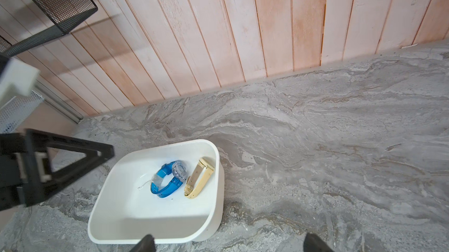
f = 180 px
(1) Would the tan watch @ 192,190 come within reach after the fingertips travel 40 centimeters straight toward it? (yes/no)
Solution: yes
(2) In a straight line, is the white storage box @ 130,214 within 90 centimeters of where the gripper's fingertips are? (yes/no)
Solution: yes
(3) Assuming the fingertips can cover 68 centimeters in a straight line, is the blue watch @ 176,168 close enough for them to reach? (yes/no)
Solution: yes
